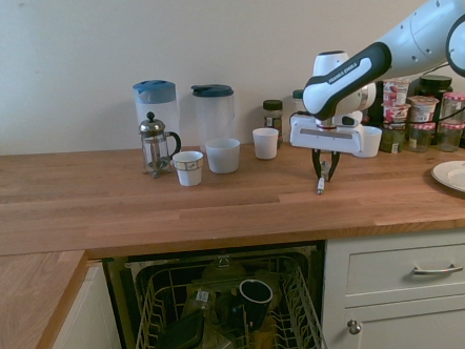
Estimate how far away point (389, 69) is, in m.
0.78
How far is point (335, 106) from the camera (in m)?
0.91
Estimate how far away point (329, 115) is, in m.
0.92
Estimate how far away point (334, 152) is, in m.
1.13
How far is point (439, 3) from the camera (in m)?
0.69
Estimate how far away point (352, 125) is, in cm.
105.1
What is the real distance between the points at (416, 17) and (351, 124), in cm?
35.0
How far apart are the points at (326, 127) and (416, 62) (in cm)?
35.3
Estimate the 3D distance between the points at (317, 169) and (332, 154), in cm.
6.9
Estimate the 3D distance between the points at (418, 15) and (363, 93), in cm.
23.8
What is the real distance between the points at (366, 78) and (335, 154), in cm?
34.3
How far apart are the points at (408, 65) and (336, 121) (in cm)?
30.5
